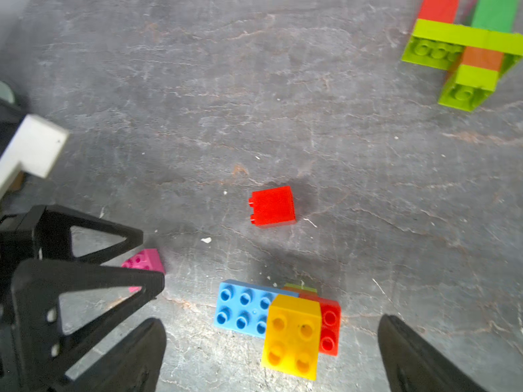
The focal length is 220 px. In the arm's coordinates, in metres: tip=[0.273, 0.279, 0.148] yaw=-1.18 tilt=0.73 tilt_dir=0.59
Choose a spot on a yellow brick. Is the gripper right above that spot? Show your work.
Yellow brick: at (289, 353)
Where the gripper would land: (284, 308)
Gap right in the picture: about 0.003 m
Gap up in the picture: about -0.022 m
Picture right, in the arm's axes = (cos(yaw), sin(yaw)) = (cos(-1.18), sin(-1.18)) = (0.381, -0.925)
Picture up, in the arm's axes = (-sin(yaw), cos(yaw)) = (0.925, 0.381)
Move = gap right * picture right + gap up * picture up = 0.003 * (0.381, -0.925) + (-0.022) * (0.925, 0.381) = (-0.019, -0.011) m
Goal = tip + move = (0.273, 0.279) + (-0.019, -0.011) = (0.254, 0.268) m
Length of the move = sqrt((-0.019)^2 + (-0.011)^2) = 0.022 m
Lined up (within 0.02 m)? 0.022 >= 0.02, so no
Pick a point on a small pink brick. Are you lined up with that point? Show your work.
Small pink brick: at (147, 261)
Where the gripper would land: (284, 308)
Gap right in the picture: about -0.156 m
Gap up in the picture: about 0.024 m
Picture right, in the arm's axes = (cos(yaw), sin(yaw)) = (cos(-1.18), sin(-1.18)) = (0.381, -0.925)
Picture up, in the arm's axes = (-sin(yaw), cos(yaw)) = (0.925, 0.381)
Move = gap right * picture right + gap up * picture up = -0.156 * (0.381, -0.925) + 0.024 * (0.925, 0.381) = (-0.037, 0.153) m
Goal = tip + move = (0.273, 0.279) + (-0.037, 0.153) = (0.236, 0.432) m
Length of the move = sqrt((-0.037)^2 + 0.153^2) = 0.157 m
Lined up (within 0.02 m)? 0.157 >= 0.02, so no
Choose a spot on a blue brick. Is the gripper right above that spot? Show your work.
Blue brick: at (245, 300)
Where the gripper would land: (284, 308)
Gap right in the picture: about -0.036 m
Gap up in the picture: about -0.003 m
Picture right, in the arm's axes = (cos(yaw), sin(yaw)) = (cos(-1.18), sin(-1.18)) = (0.381, -0.925)
Picture up, in the arm's axes = (-sin(yaw), cos(yaw)) = (0.925, 0.381)
Move = gap right * picture right + gap up * picture up = -0.036 * (0.381, -0.925) + (-0.003) * (0.925, 0.381) = (-0.016, 0.032) m
Goal = tip + move = (0.273, 0.279) + (-0.016, 0.032) = (0.257, 0.311) m
Length of the move = sqrt((-0.016)^2 + 0.032^2) = 0.036 m
Lined up (within 0.02 m)? 0.036 >= 0.02, so no
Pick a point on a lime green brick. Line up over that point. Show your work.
Lime green brick: at (470, 85)
Where the gripper would land: (284, 308)
Gap right in the picture: about 0.164 m
Gap up in the picture: about 0.170 m
Picture right, in the arm's axes = (cos(yaw), sin(yaw)) = (cos(-1.18), sin(-1.18)) = (0.381, -0.925)
Picture up, in the arm's axes = (-sin(yaw), cos(yaw)) = (0.925, 0.381)
Move = gap right * picture right + gap up * picture up = 0.164 * (0.381, -0.925) + 0.170 * (0.925, 0.381) = (0.220, -0.087) m
Goal = tip + move = (0.273, 0.279) + (0.220, -0.087) = (0.493, 0.192) m
Length of the move = sqrt(0.220^2 + (-0.087)^2) = 0.237 m
Already lined up (within 0.02 m)? 0.237 >= 0.02, so no
